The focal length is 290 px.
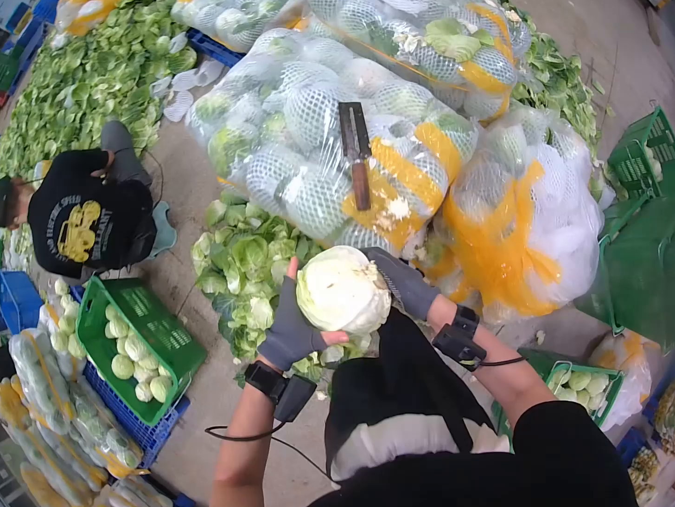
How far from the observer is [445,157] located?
0.583m

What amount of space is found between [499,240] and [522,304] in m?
0.232

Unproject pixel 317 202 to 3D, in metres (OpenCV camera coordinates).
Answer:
(-0.042, -0.104, 0.574)

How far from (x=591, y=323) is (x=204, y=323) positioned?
215.3 cm

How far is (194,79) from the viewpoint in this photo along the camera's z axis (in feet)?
3.890

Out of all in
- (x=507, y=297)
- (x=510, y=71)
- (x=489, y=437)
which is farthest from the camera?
(x=507, y=297)

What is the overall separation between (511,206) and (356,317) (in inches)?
20.67

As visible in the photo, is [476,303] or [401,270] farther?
[476,303]

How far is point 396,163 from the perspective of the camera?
0.579m

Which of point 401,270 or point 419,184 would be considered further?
point 419,184

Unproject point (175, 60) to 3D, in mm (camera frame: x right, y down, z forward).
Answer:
(-954, -1124, 1179)

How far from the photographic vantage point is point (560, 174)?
24.01 inches

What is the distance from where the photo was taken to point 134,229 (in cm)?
94.0

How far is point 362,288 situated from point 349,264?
37mm

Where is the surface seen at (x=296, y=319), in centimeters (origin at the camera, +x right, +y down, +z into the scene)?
(-5.5, 8.9, 37.7)

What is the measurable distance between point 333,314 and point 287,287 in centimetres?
7.8

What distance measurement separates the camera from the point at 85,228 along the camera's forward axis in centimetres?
69.9

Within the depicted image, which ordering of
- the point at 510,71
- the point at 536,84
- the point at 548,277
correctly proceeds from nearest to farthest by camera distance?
the point at 510,71 < the point at 548,277 < the point at 536,84

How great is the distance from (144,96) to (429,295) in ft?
5.975

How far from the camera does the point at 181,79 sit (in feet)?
3.869

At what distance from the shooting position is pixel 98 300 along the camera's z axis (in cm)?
110.0

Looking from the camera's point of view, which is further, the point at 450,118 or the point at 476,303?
the point at 476,303

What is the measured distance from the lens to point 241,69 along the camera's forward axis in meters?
0.651
